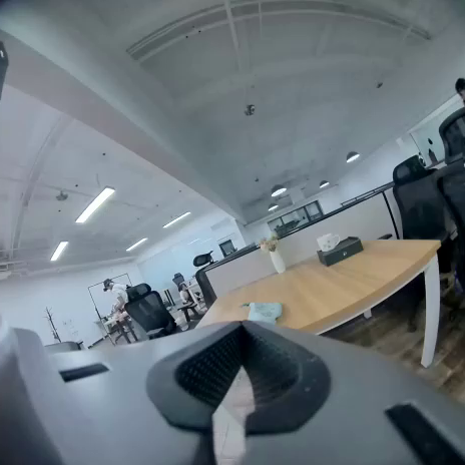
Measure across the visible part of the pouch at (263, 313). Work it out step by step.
Real size ≈ 12.8 cm
Edge pixels: (249, 313), (281, 313)
Size in the image = 281 − 249 = 32 px
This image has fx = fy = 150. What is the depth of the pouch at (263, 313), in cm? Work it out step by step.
Depth = focal length × real size / size in the image = 150 × 12.8 / 32 = 60.0 cm
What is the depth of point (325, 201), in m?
5.723
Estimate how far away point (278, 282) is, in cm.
93.1
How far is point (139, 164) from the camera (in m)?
2.791
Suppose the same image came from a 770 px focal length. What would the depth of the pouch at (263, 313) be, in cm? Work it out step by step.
Depth = focal length × real size / size in the image = 770 × 12.8 / 32 = 308.0 cm
